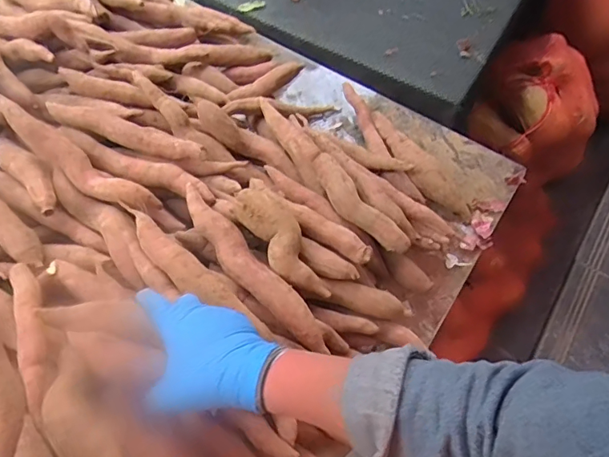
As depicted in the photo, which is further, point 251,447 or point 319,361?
point 251,447

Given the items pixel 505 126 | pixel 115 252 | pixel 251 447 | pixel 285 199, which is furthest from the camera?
pixel 505 126

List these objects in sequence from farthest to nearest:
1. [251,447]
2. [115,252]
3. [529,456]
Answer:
[115,252], [251,447], [529,456]

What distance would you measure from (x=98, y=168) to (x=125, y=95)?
0.396 ft

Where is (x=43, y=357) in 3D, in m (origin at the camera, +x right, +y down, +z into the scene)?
(-0.261, 0.129, 0.498)

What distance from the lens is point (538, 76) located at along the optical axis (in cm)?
113.8

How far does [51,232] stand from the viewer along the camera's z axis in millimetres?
639

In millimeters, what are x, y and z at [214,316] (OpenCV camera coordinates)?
(-82, 80, 444)

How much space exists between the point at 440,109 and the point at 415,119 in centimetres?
8.3

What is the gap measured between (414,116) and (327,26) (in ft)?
0.905

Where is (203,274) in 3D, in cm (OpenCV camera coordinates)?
(-11.2, 5.1, 54.5)

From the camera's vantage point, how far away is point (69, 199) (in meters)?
0.626

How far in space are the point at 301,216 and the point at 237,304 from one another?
5.80 inches

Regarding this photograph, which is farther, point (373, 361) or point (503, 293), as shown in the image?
point (503, 293)

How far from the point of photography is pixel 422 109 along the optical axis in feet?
2.918

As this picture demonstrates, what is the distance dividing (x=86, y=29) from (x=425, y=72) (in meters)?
0.568

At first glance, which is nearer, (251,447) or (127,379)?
(127,379)

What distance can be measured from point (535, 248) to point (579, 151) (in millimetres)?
330

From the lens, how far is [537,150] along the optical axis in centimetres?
120.8

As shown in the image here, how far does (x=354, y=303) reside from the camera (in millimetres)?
596

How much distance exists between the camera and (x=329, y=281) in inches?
23.43

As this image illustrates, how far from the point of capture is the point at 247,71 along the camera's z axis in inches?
32.62

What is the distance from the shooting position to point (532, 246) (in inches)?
57.59
